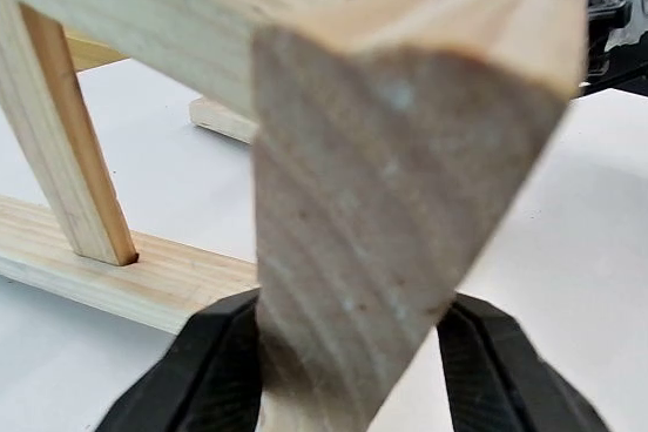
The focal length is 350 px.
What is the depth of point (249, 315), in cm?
7.5
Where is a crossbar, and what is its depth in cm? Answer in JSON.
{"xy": [63, 155], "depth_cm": 12.6}
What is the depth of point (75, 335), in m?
0.164
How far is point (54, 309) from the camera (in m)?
0.172
